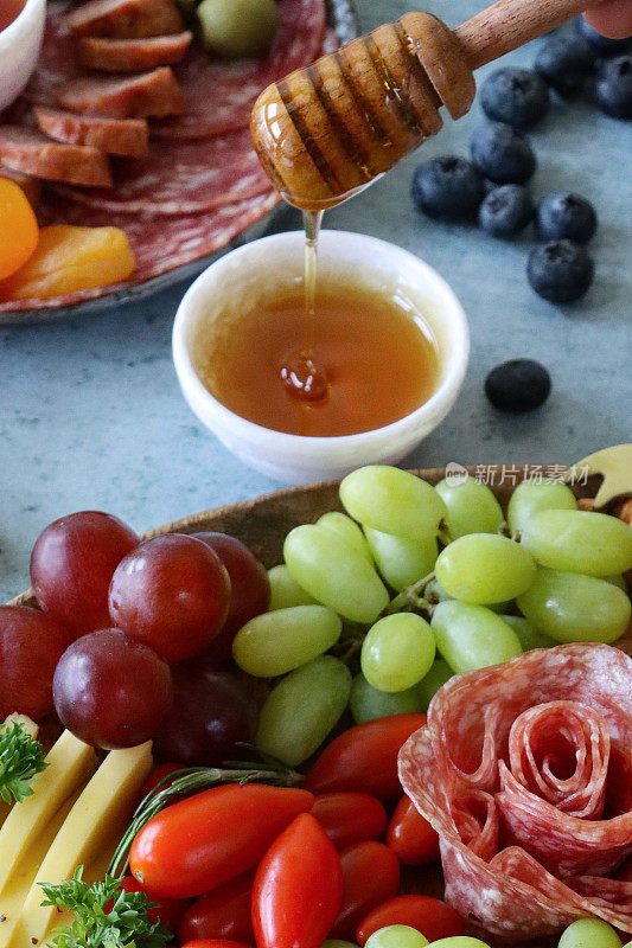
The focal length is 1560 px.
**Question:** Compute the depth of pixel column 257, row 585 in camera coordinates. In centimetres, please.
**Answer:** 33.9

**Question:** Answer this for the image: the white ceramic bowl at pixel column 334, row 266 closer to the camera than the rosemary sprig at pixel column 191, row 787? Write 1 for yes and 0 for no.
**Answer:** 0

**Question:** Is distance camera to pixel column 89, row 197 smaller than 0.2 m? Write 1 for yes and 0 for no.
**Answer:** 0

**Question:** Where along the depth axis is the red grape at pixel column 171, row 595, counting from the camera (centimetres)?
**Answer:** 31.2

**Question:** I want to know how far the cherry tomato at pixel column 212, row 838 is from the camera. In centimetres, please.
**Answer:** 29.7

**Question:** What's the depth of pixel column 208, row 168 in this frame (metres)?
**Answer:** 0.476

